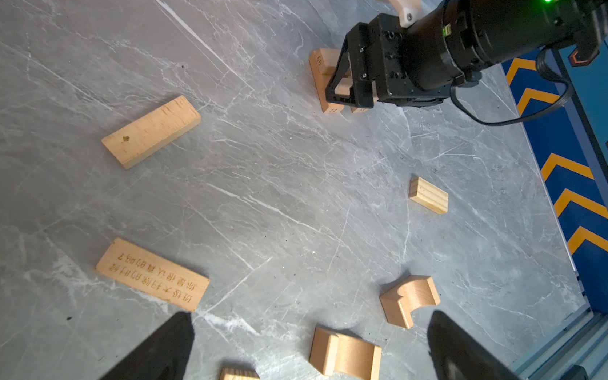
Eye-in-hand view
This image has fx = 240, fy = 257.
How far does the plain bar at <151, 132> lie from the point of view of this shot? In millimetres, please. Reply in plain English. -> The depth is 212 mm.
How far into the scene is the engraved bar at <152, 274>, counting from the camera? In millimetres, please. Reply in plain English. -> That's 190 mm.
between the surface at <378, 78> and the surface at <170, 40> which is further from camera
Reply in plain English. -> The surface at <170, 40>, by depth.
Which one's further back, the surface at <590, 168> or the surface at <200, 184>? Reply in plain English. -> The surface at <590, 168>, it's more distant.
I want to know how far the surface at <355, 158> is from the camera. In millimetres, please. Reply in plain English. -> About 316 mm.
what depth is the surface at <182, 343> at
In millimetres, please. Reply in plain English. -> It's roughly 89 mm from the lens.
